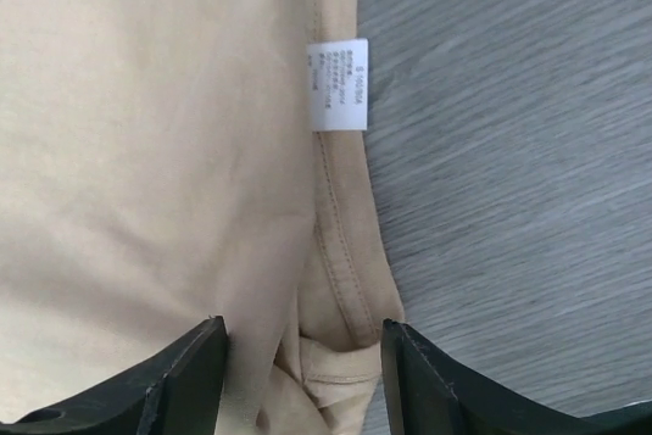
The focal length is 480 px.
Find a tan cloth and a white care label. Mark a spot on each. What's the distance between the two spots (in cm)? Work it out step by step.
Tan cloth: pixel (132, 183), depth ≈ 18.9 cm
White care label: pixel (338, 63), depth ≈ 16.9 cm
Gap in the image plane ≈ 9.0 cm
Depth gap = 18.9 - 16.9 = 2.0 cm
Straight-line distance = sqrt(gap in the image plane^2 + depth gap^2) = sqrt(9.0^2 + 2.0^2) = 9.2 cm
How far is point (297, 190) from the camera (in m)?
0.170
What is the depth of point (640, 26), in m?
0.151
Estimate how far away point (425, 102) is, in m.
0.170
